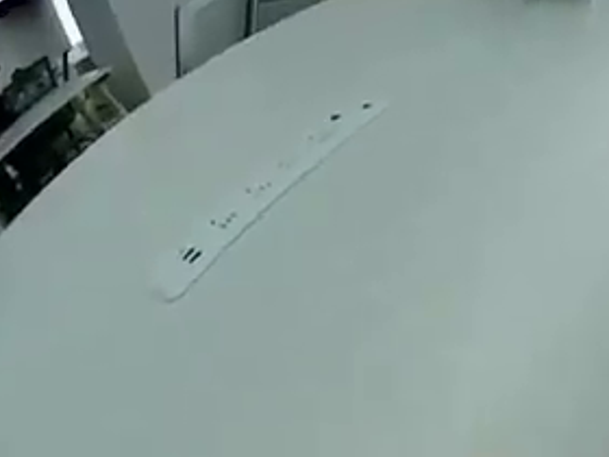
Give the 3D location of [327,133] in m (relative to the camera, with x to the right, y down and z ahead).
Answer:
(0.019, -0.093, 0.447)

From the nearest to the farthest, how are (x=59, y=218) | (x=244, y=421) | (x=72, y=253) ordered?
1. (x=244, y=421)
2. (x=72, y=253)
3. (x=59, y=218)

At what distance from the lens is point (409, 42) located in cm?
60.4

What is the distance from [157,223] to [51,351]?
0.520ft

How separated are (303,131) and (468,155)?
188mm

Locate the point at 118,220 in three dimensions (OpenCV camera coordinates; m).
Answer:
(-0.212, -0.018, 0.491)

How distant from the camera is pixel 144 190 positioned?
0.52 m

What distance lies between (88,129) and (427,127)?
3313 millimetres

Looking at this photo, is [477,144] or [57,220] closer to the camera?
[477,144]

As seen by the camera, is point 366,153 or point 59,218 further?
point 59,218

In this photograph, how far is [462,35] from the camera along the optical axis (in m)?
0.57

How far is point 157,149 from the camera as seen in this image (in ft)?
2.03

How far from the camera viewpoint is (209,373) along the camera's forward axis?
26.8 centimetres

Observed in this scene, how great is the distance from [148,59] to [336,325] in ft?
8.56

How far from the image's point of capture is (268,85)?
639 mm

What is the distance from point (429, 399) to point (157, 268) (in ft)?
0.86

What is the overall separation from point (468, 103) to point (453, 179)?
129mm

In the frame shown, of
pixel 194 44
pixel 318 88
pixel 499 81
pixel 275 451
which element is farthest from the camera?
pixel 194 44

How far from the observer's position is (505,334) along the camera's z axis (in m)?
0.21

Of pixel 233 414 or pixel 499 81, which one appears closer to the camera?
pixel 233 414

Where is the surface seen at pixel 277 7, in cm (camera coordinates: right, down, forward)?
(-30.3, -162.4, 313.3)

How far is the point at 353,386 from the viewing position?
0.729 feet

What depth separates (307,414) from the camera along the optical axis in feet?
0.72
